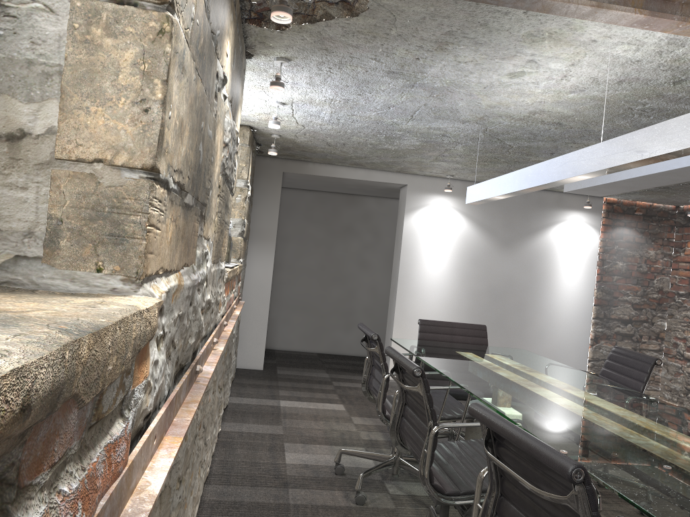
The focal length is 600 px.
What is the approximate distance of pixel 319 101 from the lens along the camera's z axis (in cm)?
372

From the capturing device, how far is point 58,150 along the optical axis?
973 mm

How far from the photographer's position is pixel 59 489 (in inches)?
23.7

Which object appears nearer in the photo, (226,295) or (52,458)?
(52,458)

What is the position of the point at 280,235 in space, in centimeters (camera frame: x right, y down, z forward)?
(-80, -29, 739)

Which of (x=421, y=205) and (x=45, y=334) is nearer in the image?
(x=45, y=334)

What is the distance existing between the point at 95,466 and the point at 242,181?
4078mm

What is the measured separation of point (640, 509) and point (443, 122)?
3.01m

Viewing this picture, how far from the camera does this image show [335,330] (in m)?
7.49

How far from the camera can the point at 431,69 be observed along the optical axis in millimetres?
2917

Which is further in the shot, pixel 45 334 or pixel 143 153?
pixel 143 153

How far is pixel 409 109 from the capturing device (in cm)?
370

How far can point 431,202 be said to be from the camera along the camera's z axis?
6.24 meters

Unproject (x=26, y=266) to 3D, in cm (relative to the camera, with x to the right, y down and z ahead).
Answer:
(-52, 1, 97)

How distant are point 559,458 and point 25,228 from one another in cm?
105

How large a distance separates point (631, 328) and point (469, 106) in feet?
11.3

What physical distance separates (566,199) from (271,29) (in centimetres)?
470

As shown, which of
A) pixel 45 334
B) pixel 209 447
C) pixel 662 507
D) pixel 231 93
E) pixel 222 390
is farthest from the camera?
pixel 222 390

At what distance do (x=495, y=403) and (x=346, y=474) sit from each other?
55.7 inches

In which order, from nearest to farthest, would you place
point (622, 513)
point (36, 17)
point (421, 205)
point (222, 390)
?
point (36, 17) → point (622, 513) → point (222, 390) → point (421, 205)

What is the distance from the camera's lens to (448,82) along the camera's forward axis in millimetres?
3097

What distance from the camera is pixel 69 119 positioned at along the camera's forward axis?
974mm

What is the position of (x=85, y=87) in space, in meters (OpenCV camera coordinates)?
(-0.42, -0.28, 0.98)
